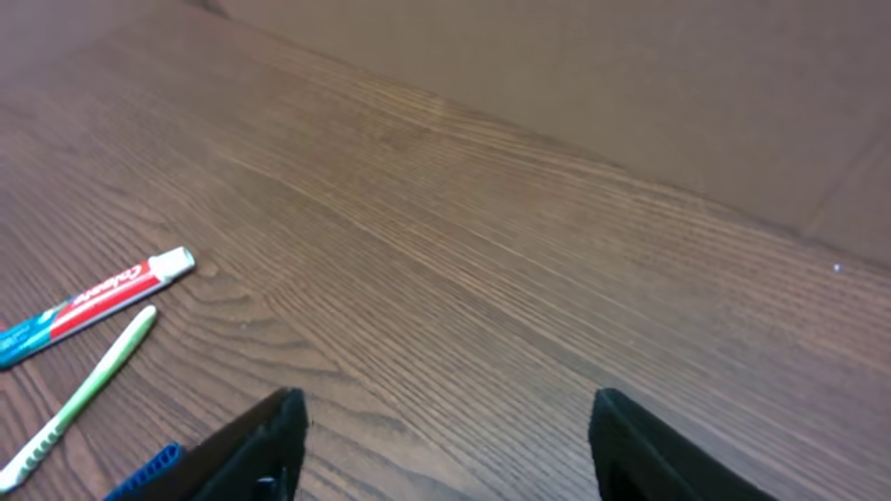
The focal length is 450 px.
1. In a straight line, how far is the toothpaste seen at x=42, y=331 from the fingertips, in cm? Roughly is fine.
34
